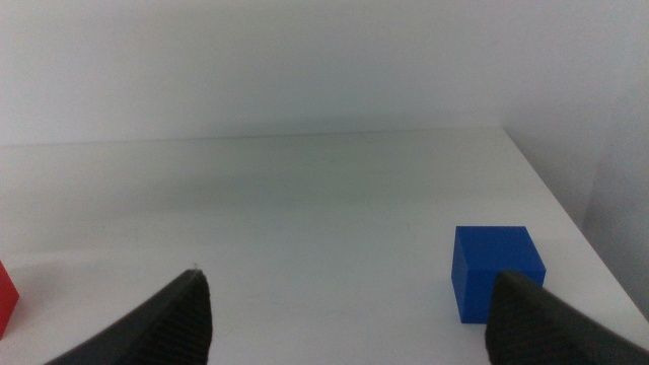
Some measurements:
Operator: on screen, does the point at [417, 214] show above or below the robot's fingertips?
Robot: Above.
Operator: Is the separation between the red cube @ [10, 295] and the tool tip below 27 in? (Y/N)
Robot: Y.
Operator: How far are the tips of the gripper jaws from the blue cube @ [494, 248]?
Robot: 9.4 in.
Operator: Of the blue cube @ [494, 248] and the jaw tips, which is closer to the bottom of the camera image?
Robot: The jaw tips.
